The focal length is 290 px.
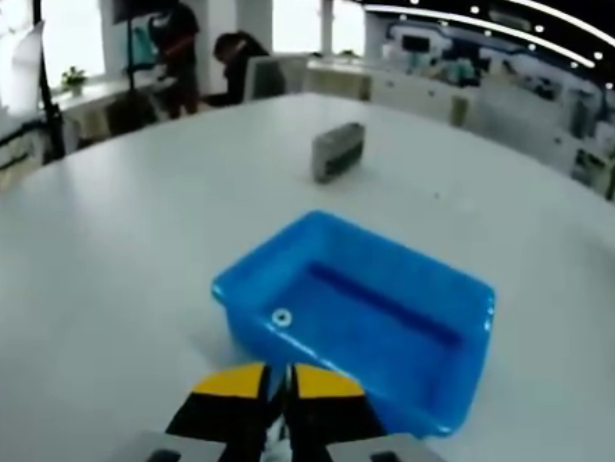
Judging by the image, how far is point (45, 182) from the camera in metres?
0.40

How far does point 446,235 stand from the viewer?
13.07 inches

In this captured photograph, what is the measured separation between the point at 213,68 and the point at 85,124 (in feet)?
6.85

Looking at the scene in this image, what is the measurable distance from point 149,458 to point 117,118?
266.9 cm

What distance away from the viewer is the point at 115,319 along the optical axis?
0.20 meters

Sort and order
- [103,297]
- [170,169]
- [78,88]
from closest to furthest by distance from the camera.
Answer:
[103,297] < [170,169] < [78,88]

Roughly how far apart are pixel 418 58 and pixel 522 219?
17.143ft

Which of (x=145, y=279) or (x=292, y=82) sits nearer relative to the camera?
(x=145, y=279)

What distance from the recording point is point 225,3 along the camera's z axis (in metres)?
2.88

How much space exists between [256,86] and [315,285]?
156.2 centimetres

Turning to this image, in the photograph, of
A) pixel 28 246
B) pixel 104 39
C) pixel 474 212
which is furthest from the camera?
pixel 104 39

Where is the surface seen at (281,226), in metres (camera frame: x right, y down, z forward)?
(-0.029, -0.004, 0.325)

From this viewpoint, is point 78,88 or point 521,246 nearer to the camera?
point 521,246

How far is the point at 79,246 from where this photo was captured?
10.39 inches

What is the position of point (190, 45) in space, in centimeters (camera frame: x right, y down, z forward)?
(-92.8, -154.2, 193.4)

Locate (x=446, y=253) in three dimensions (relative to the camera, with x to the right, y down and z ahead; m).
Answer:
(0.155, 0.026, 0.303)

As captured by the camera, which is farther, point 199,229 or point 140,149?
point 140,149

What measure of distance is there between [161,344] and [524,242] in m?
0.44

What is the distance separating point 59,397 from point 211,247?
0.677ft

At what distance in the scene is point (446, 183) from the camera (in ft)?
1.48

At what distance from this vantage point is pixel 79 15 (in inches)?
83.17

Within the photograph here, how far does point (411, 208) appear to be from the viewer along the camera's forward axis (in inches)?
14.81

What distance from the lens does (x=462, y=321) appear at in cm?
20.3
